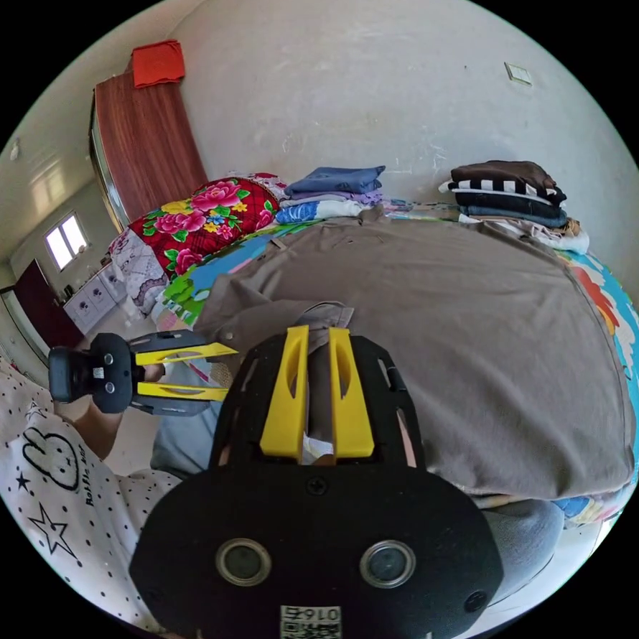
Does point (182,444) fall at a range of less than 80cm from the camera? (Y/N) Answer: Y.
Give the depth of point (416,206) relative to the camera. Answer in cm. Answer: ~87.7cm.
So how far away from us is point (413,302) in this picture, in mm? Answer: ~303mm.
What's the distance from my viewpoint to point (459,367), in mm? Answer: ~199mm.
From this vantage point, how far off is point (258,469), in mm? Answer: ~45mm.
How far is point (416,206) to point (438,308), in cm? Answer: ~87.9cm.
